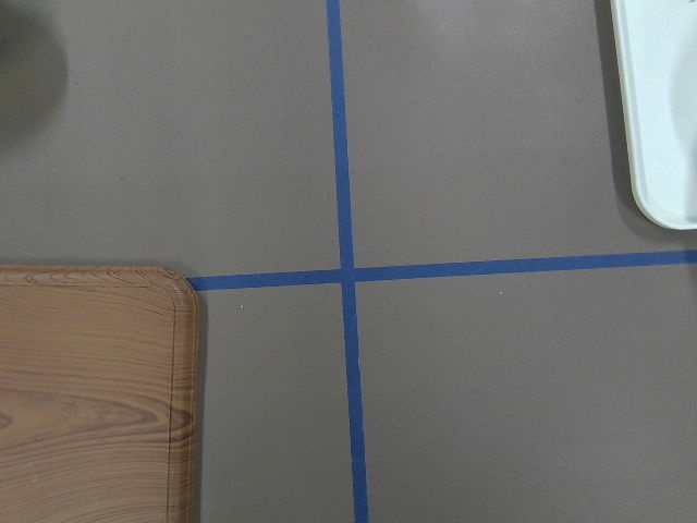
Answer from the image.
Pixel [17, 233] is at a depth of 36.9 cm.
In this image, the depth of pixel [453, 266] is roughly 37.5 cm.
From the viewpoint of this photo, pixel [500, 44] is 39.2 cm away.
Pixel [68, 432] appears at a camera distance of 34.8 cm.
Looking through the camera, pixel [594, 452] is about 36.4 cm away.
In this image, the depth of pixel [614, 411] is roughly 36.8 cm.
